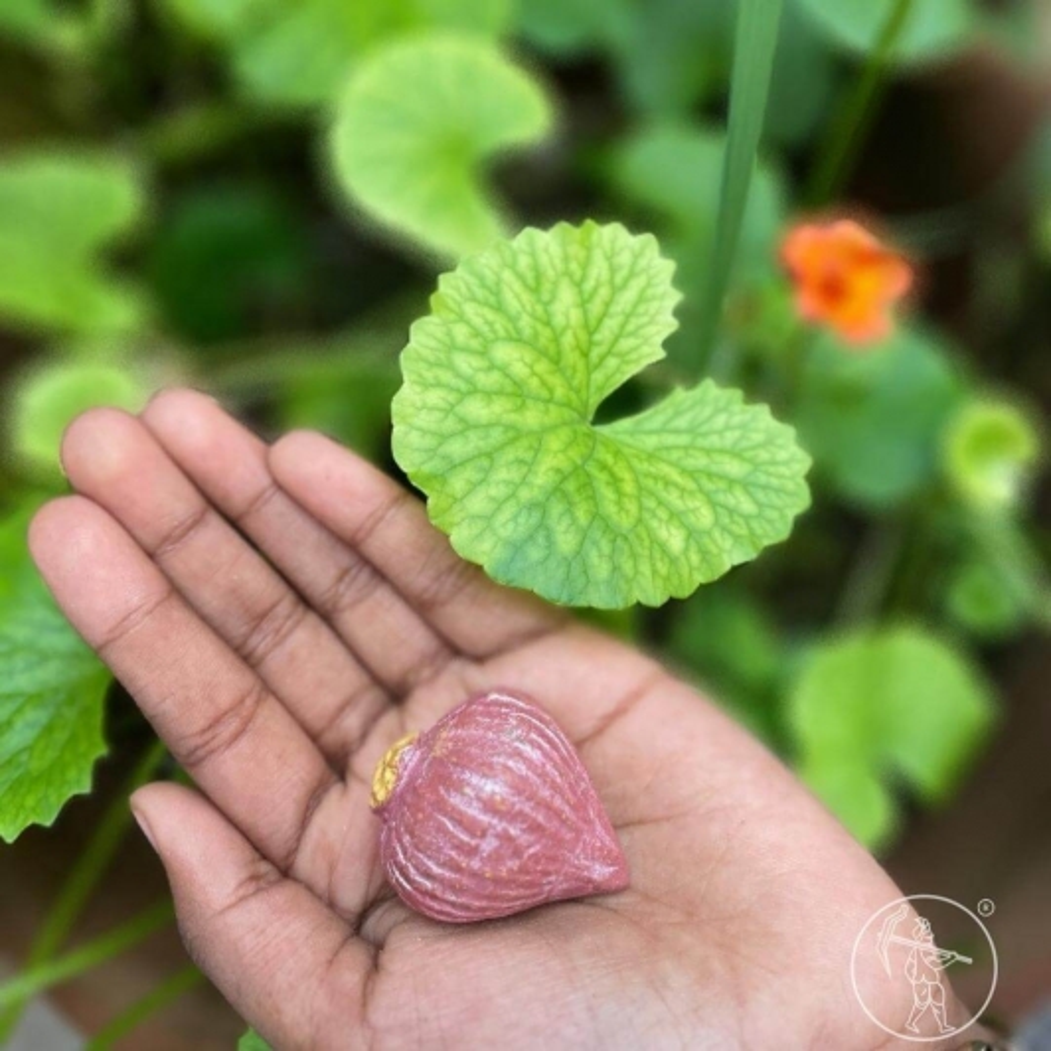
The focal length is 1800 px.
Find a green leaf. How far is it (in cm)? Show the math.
Position in the image: (552, 443)
Edge pixels: (437, 293), (729, 565)
Apparent span = sqrt((729 - 437)^2 + (565 - 293)^2) = 399 px
Physical span: about 7.3 cm
Distance = focal length * physical span / apparent span = 1800 * 7.3 / 399 = 32.9 cm
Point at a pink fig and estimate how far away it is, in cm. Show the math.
Position in the image: (492, 814)
Edge pixels: (374, 779), (623, 856)
Apparent span = sqrt((623 - 374)^2 + (856 - 779)^2) = 261 px
Physical span: about 4.7 cm
Distance = focal length * physical span / apparent span = 1800 * 4.7 / 261 = 32.4 cm
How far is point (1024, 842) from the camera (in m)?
0.44
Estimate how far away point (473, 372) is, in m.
0.33
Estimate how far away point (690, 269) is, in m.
0.46
